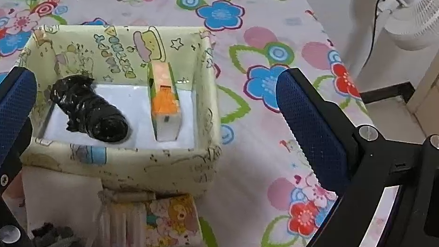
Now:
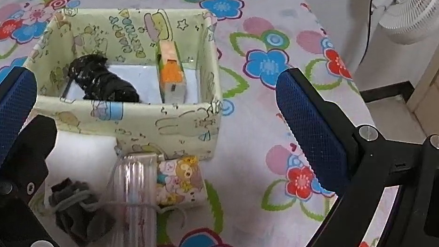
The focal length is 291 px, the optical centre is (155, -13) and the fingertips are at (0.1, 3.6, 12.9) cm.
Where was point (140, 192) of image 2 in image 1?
[128, 241]
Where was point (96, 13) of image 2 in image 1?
[80, 31]
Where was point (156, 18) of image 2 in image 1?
[146, 36]
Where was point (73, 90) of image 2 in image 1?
[56, 115]
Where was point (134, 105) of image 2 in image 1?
[119, 150]
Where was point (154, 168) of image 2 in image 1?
[144, 212]
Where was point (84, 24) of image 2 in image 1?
[67, 42]
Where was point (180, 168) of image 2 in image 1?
[173, 208]
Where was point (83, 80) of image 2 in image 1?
[66, 105]
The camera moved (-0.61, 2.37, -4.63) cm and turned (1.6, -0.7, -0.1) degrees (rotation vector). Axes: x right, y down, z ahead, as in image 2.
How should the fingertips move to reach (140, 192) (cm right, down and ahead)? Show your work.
Match in image 1: (128, 241)
Lens distortion: too large to triangulate
Estimated depth ≈ 19.1 cm
Right of the camera ≈ -1.2 cm
Down from the camera ≈ 16.4 cm
From the fingertips = (right, down, depth) − fingertips = (-1.2, 16.4, 19.1) − (0.1, 3.6, 12.9) = (-1.3, 12.8, 6.2) cm
Would closing now pinch that exact spot? no
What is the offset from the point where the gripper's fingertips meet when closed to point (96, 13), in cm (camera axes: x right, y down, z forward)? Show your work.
Match in image 1: (80, 31)
Lens distortion: small
Corrected for the turn = (80, 31) rotated by (-1.6, 0.7, 0.1) degrees = (83, 39)
Shift in y = 39 − 13 = 26 px
Pixels from centre = 39 − (-13) = 52 px
Depth = (focal length × move down − pixels from centre × move ahead) / shift = (291 × 2.37 − 52 × (-4.63)) / 26 = (689.67 − (-240.76)) / 26 = 930.43 / 26 = 35.8 cm
Right of the camera ≈ -7.4 cm
Down from the camera ≈ 3.3 cm
From the fingertips = (right, down, depth) − fingertips = (-7.4, 3.3, 35.8) − (0.1, 3.6, 12.9) = (-7.5, -0.3, 22.9) cm
Would closing now pinch that exact spot? no
